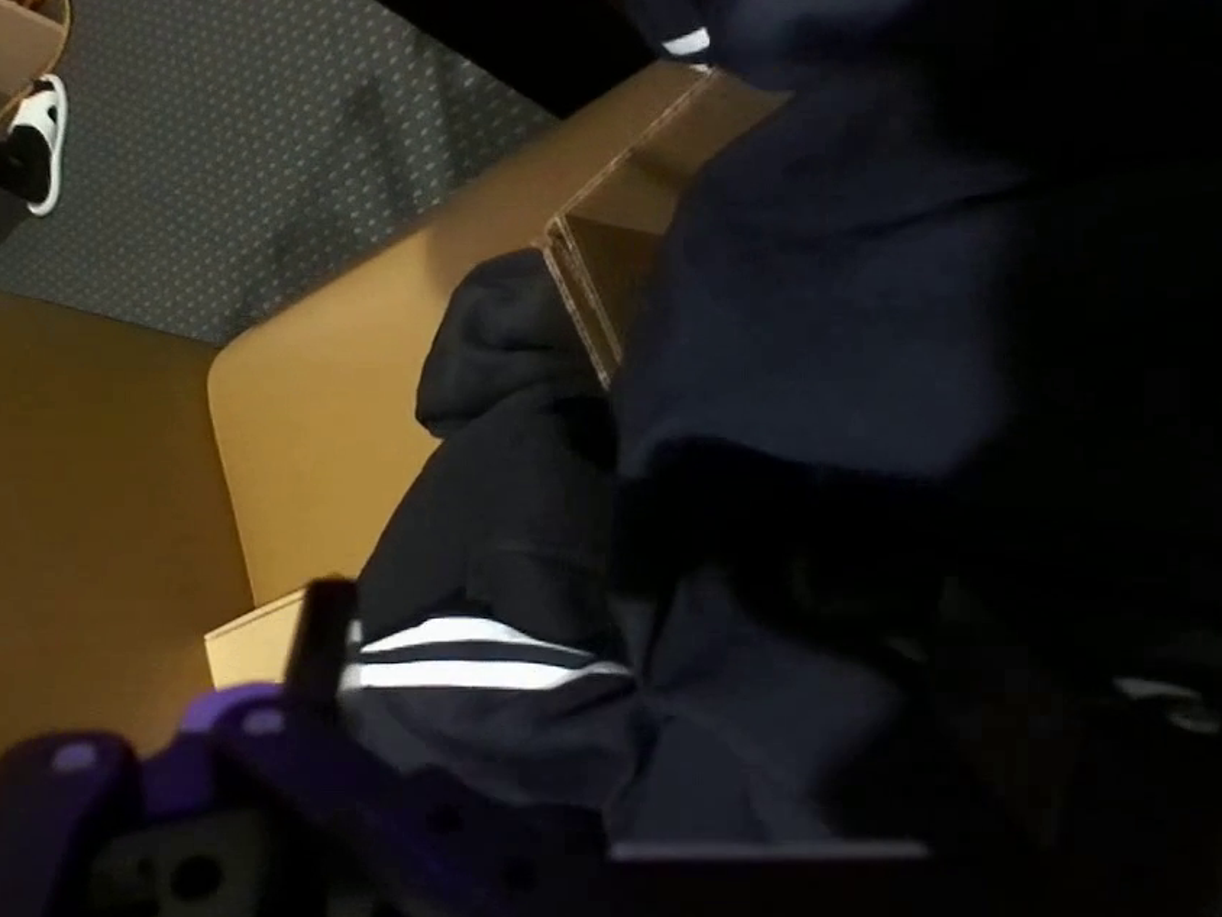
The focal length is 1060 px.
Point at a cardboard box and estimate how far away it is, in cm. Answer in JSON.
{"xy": [600, 245], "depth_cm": 37.4}
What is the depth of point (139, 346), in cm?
87.0
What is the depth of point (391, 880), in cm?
8.7
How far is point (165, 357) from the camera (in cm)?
88.5
